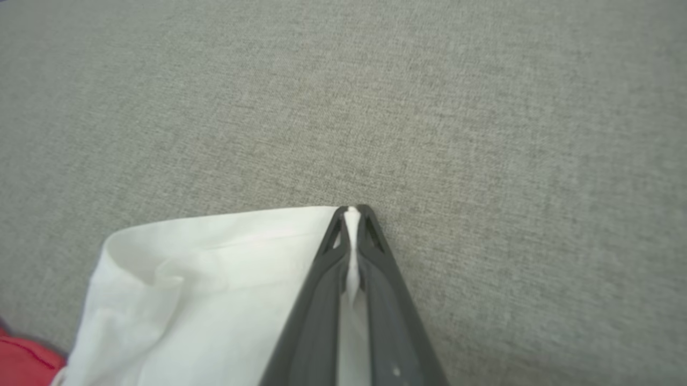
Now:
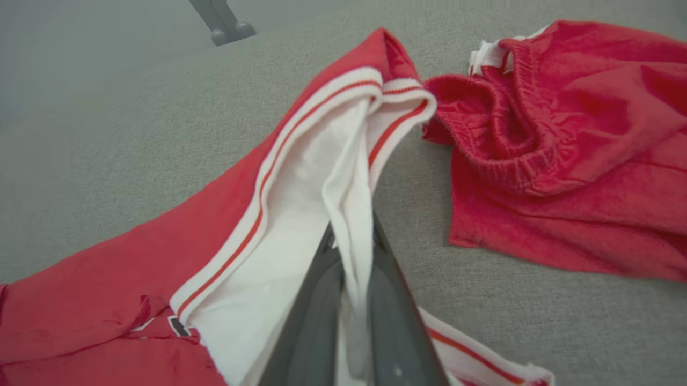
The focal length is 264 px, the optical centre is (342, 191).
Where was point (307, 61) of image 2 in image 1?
[590, 192]
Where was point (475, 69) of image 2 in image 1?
out of view
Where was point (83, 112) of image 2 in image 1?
[54, 46]
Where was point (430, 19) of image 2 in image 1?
out of view
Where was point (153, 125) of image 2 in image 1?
[148, 175]
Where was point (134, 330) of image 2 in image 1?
out of view
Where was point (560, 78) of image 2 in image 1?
out of view
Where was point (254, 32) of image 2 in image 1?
out of view
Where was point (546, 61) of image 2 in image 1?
out of view
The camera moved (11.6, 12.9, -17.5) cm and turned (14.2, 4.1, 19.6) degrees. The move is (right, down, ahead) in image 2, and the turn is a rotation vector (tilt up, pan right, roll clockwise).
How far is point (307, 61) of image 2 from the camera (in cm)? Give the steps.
Match in image 1: (590, 192)
Lens distortion: too large to triangulate
Depth by eye ≈ 27.1 cm
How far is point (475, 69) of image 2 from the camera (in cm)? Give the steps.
Match in image 1: out of view, so can't triangulate
Depth by eye ≈ 18.7 cm
